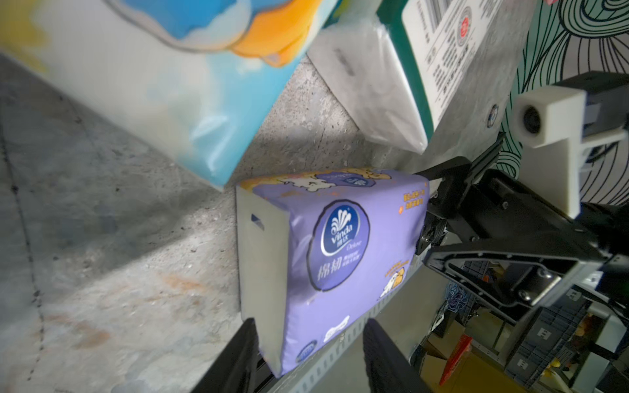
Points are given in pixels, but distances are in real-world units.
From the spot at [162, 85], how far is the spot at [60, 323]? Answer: About 4.7in apart.
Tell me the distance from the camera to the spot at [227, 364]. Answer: The spot at [227, 364] sits about 2.6in away.
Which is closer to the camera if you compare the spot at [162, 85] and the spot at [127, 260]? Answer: It looks like the spot at [162, 85] is nearer.
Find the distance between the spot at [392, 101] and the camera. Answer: 4.9in from the camera.
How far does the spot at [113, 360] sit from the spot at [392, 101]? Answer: I'd say 7.9in.
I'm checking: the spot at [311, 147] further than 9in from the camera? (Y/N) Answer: N
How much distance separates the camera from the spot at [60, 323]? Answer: Depth: 3.8in.
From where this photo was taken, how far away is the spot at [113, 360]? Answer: I'd estimate 4.6in.
